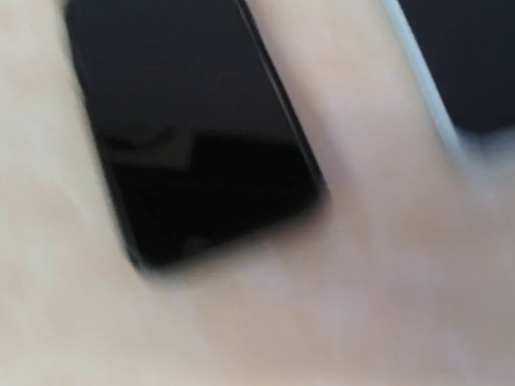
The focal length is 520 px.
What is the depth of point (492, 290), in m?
0.184
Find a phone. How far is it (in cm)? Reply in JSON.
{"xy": [207, 161], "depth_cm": 18.9}
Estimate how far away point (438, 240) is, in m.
0.189
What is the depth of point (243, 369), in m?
0.180
